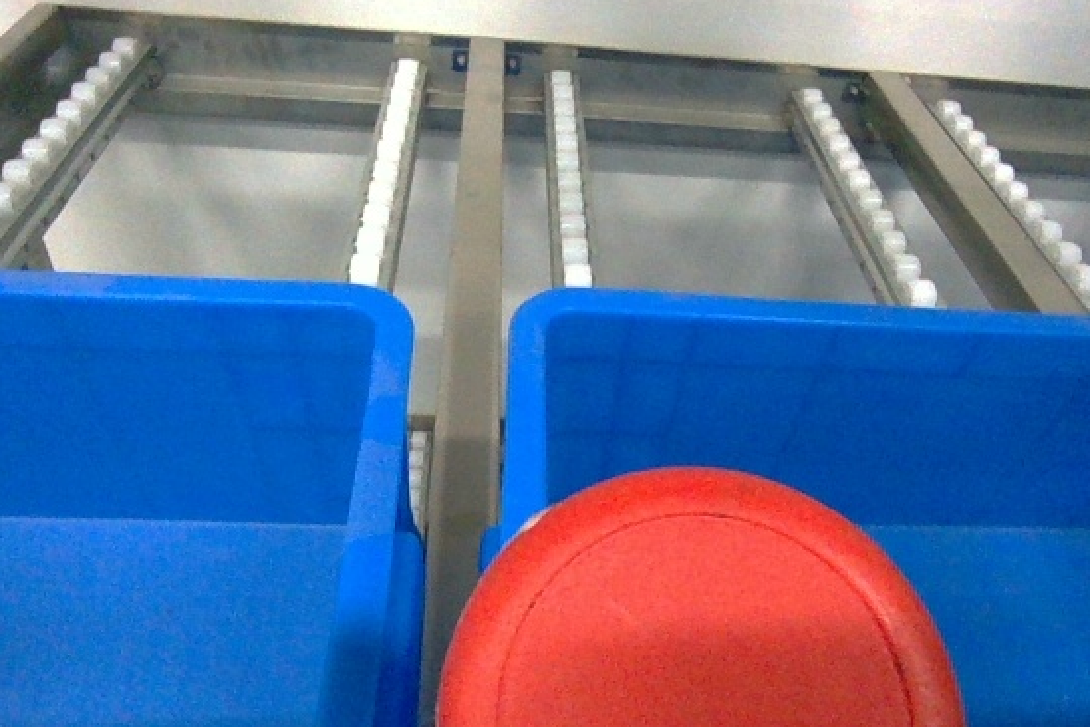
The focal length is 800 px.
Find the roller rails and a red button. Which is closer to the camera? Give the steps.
Roller rails: at (568, 149), depth ≈ 79.3 cm
Red button: at (699, 676), depth ≈ 6.3 cm
Depths: 6.3 < 79.3
Closer to the camera: red button
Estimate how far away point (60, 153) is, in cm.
70.9
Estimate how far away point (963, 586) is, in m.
0.455
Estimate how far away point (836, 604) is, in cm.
6.5
